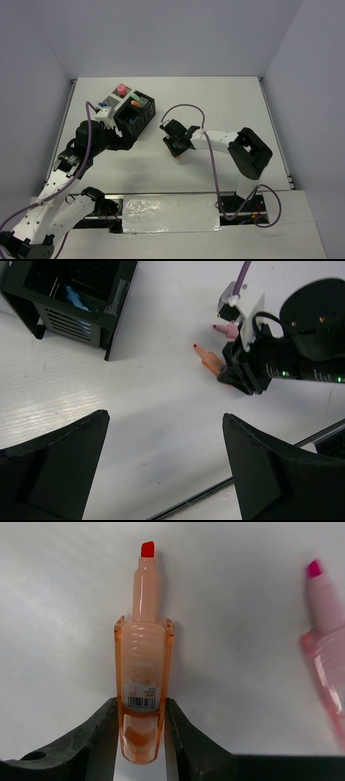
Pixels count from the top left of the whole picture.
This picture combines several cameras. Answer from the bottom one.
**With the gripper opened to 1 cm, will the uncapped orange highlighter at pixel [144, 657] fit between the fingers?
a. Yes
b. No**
b

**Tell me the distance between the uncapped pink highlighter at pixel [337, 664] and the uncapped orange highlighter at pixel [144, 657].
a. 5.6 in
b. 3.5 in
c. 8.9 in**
b

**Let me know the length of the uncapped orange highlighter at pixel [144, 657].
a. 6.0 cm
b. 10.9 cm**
b

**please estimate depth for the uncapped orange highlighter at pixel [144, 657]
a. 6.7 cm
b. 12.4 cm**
b

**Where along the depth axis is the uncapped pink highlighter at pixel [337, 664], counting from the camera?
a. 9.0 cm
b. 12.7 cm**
b

